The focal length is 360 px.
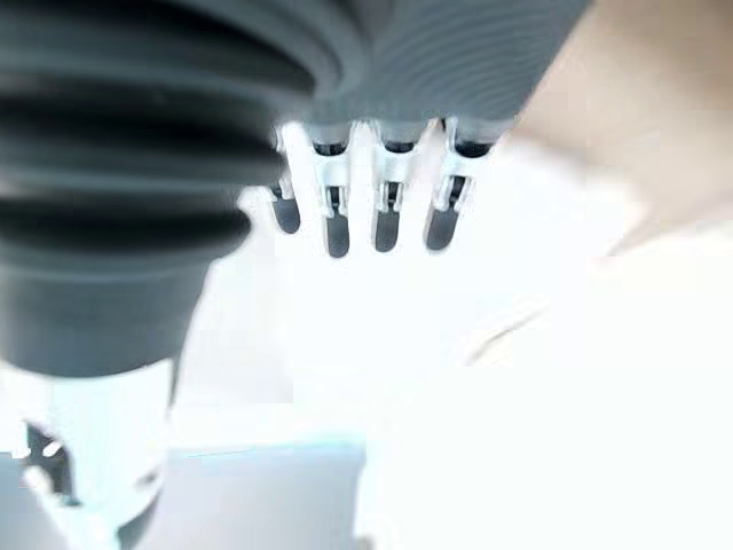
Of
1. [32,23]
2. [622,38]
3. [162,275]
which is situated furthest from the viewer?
[622,38]

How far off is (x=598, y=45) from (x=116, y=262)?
0.673 ft

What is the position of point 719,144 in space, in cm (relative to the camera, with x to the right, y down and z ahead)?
(18.2, -7.3, 17.5)

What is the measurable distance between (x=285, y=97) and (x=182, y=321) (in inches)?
1.78

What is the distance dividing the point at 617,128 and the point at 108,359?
22.3cm

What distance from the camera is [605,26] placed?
153 mm

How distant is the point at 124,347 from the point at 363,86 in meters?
0.07

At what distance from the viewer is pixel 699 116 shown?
168mm

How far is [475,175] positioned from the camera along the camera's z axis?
119 mm

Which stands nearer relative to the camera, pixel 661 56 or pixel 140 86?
pixel 140 86

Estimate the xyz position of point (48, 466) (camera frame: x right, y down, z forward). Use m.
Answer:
(-0.063, 0.037, 0.075)

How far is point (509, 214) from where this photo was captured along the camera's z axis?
19.8 cm

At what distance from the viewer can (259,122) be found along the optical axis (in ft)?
0.18

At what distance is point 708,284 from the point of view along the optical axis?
0.20m

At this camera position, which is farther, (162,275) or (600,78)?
(600,78)

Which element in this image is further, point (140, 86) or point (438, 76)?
point (438, 76)

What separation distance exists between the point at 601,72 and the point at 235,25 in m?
0.19

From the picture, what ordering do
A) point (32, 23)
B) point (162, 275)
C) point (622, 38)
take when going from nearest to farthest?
point (32, 23)
point (162, 275)
point (622, 38)

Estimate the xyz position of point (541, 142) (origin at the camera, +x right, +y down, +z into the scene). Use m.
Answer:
(0.094, -0.074, 0.179)

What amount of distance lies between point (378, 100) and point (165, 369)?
2.87 inches

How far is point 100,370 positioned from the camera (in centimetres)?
6.3

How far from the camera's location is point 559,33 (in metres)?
0.07

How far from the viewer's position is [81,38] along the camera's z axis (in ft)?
0.12
